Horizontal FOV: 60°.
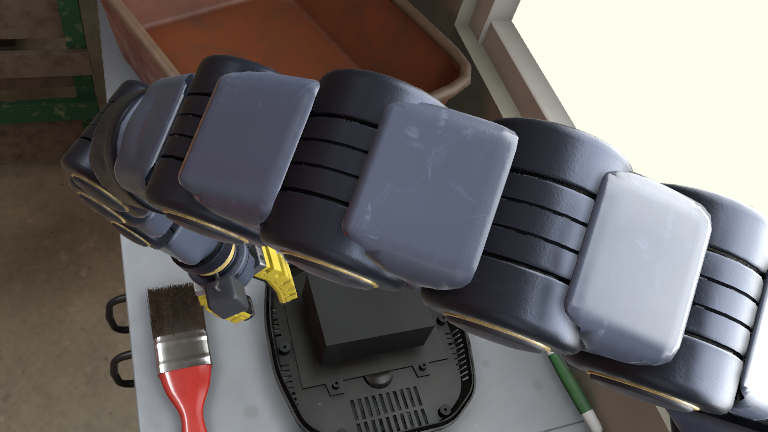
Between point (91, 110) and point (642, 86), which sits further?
point (91, 110)

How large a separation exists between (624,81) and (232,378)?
0.502 metres

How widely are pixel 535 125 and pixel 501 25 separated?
0.707 metres

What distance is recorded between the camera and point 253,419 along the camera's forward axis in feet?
2.074

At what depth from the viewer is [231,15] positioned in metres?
0.966

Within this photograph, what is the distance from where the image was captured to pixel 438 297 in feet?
0.635

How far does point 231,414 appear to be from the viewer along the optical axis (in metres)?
0.631

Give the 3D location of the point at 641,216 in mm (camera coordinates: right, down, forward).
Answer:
(74, 0, 192)

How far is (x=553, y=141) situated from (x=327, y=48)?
2.685ft

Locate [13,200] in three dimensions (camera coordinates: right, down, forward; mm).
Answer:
(-968, -40, 1733)

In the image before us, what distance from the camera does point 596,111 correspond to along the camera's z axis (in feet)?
2.428

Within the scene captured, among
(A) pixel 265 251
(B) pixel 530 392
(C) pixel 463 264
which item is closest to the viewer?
(C) pixel 463 264

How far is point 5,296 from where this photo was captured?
62.10 inches

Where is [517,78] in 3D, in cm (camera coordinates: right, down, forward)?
(16.4, -16.9, 81.7)

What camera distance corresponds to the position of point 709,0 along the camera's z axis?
0.581 metres

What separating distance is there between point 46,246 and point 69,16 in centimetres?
58.7

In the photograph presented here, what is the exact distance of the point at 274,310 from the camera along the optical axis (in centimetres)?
69.8

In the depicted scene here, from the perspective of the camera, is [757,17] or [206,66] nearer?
[206,66]

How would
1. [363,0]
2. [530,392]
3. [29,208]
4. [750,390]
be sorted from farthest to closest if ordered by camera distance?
[29,208], [363,0], [530,392], [750,390]

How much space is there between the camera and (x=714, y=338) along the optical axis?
0.197 metres

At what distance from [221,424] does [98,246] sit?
123.5cm

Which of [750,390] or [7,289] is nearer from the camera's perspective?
[750,390]

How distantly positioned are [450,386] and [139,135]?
20.04 inches
